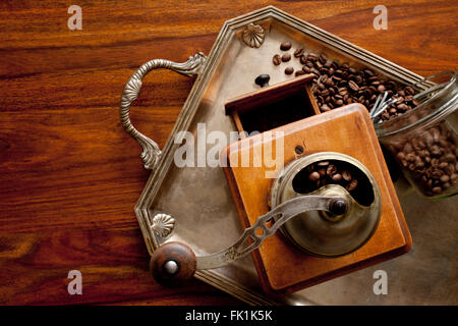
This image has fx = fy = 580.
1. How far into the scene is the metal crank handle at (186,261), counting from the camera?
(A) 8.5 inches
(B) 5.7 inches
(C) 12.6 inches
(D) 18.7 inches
D
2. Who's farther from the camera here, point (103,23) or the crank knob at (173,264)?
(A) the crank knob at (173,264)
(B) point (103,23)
B
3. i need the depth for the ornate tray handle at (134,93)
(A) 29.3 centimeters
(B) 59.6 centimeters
B
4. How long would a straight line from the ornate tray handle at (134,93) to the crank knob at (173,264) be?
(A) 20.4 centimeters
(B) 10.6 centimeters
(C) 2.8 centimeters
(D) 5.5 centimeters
A
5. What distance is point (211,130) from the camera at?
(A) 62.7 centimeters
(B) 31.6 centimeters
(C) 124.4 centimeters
A
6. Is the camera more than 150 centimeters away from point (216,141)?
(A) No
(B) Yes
A
